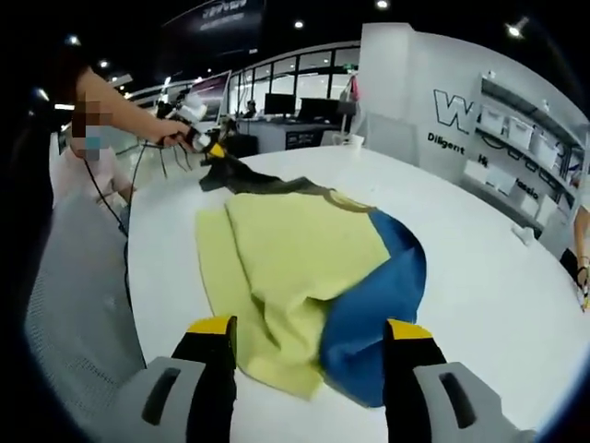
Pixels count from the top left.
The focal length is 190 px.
Operator: From where this photo was taken, how far away is the sleeve at column 258, row 182?
[A] 74.5 cm
[B] 30.9 cm
[C] 48.0 cm
[D] 115.7 cm
Robot: [C] 48.0 cm
Operator: how far is the sleeve at column 258, row 182 from the garment at column 295, row 248 in real life
[A] 26.6 cm
[B] 50.1 cm
Robot: [A] 26.6 cm
Operator: Farther one, point column 215, row 160 or point column 395, row 178?
[A] point column 395, row 178
[B] point column 215, row 160
Robot: [A] point column 395, row 178
Operator: Looking at this photo, what's the depth of the garment at column 295, row 248?
[A] 28.8 cm
[B] 43.0 cm
[C] 19.3 cm
[D] 64.1 cm
Robot: [A] 28.8 cm
Operator: So how far away from us is point column 323, row 356 in this picture?
[A] 15.9 cm
[B] 8.3 cm
[C] 30.4 cm
Robot: [A] 15.9 cm
